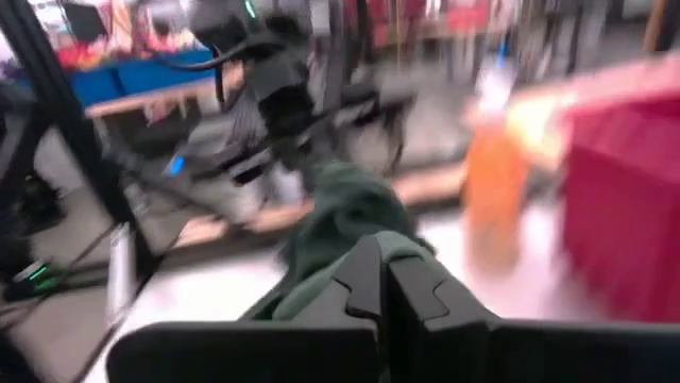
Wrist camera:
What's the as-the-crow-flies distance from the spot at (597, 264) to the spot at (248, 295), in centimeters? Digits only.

45.4

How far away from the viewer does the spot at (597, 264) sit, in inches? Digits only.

14.9

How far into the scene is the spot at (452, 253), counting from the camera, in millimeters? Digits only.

538

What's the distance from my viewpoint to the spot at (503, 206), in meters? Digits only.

0.445

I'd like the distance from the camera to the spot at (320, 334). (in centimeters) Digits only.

3.5

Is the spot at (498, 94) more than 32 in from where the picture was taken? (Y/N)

N

